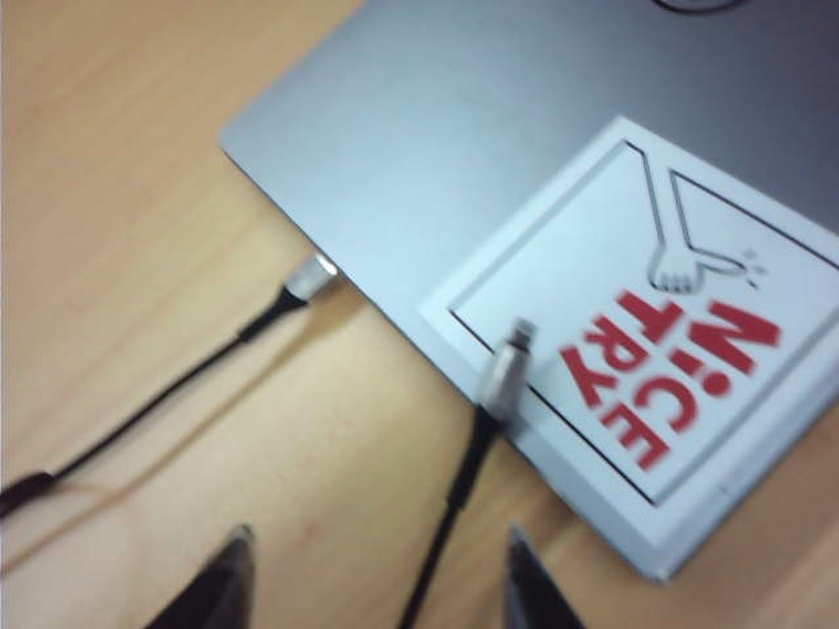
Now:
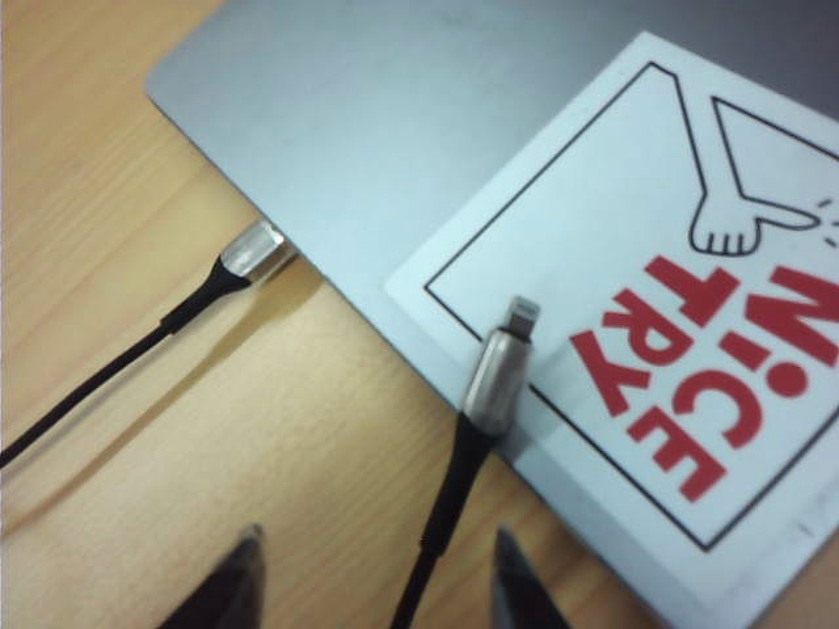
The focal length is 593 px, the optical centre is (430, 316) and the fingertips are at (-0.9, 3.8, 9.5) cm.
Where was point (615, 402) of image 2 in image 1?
[591, 399]
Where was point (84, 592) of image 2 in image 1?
[168, 553]
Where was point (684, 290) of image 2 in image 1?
[644, 316]
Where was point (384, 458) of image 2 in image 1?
[417, 442]
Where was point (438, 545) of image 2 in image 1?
[460, 501]
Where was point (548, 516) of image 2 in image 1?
[542, 484]
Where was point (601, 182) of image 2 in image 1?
[583, 233]
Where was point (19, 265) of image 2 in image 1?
[105, 284]
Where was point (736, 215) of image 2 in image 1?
[683, 261]
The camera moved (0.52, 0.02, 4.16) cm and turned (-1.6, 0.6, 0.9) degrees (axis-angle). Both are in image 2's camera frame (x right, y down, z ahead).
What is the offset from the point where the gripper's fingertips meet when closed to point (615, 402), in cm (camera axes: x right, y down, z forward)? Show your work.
Same point in image 1: (591, 399)
Lens distortion: small
Without the rotation = (591, 399) rotated by (1.6, -0.6, -0.9) degrees = (585, 380)
Shift in x = 585 - 615 = -30 px
Pixels from centre = 585 - 430 = 155 px
Depth = (focal length * move right - pixels from centre * move ahead) / shift = (593 * 0.52 - 155 * 4.16) / (-30) = (308.36 - 644.8) / (-30) = -336.44 / (-30) = 11.2 cm
Right of the camera = (x - centre x) * depth / focal length = (615 - 430) * 11.2 / 593 = 3.5 cm
Down from the camera = (y - centre y) * depth / focal length = (402 - 316) * 11.2 / 593 = 1.6 cm
From the fingertips = (right, down, depth) - fingertips = (3.5, 1.6, 11.2) - (-0.9, 3.8, 9.5) = (4.4, -2.2, 1.7) cm
Between the fingers? no
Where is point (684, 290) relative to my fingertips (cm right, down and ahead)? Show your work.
Same point in image 1: (644, 316)
Lens distortion: small
Without the rotation = (644, 316) rotated by (1.6, -0.6, -0.9) degrees = (637, 296)
Shift in x = 637 - 684 = -47 px
Pixels from centre = 637 - 430 = 207 px
Depth = (focal length * move right - pixels from centre * move ahead) / shift = (593 * 0.52 - 207 * 4.16) / (-47) = (308.36 - 861.12) / (-47) = -552.76 / (-47) = 11.8 cm
Right of the camera = (x - centre x) * depth / focal length = (684 - 430) * 11.8 / 593 = 5.1 cm
Down from the camera = (y - centre y) * depth / focal length = (290 - 316) * 11.8 / 593 = -0.5 cm
From the fingertips = (right, down, depth) - fingertips = (5.1, -0.5, 11.8) - (-0.9, 3.8, 9.5) = (6.0, -4.3, 2.3) cm
Between the fingers? no
